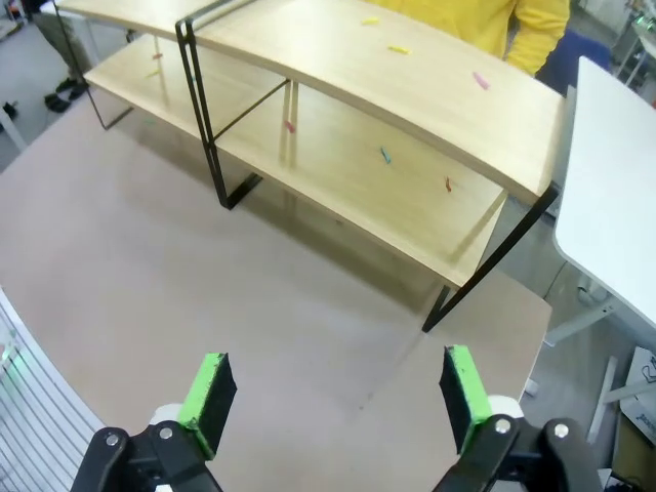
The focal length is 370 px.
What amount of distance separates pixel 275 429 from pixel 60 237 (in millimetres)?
539

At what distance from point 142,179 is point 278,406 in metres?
0.498

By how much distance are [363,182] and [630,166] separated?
0.920 metres

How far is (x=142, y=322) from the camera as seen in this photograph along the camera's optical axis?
0.534 meters

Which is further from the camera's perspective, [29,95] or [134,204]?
[29,95]

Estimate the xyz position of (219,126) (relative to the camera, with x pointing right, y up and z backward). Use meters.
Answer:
(-0.163, 0.191, -0.522)

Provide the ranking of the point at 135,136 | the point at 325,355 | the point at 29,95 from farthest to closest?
the point at 29,95, the point at 135,136, the point at 325,355

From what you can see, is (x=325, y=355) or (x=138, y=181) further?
(x=138, y=181)

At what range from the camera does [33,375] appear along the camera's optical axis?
0.590m

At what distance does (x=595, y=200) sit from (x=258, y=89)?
0.785 metres

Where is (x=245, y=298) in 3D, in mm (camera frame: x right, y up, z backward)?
(-129, -71, -565)

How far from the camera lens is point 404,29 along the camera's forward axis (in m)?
0.371

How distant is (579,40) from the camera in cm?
140.0

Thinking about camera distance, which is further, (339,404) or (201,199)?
(201,199)

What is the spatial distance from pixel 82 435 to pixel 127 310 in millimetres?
303

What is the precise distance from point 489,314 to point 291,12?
0.534 m

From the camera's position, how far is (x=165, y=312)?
54.5 cm

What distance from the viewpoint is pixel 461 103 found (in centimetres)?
31.0

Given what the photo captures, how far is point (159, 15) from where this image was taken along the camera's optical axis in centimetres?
37.1

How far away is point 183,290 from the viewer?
1.853ft

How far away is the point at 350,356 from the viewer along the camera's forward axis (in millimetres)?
533

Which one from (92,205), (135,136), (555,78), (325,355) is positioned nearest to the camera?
(325,355)

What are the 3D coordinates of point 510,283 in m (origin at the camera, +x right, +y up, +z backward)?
(0.325, -0.053, -0.604)
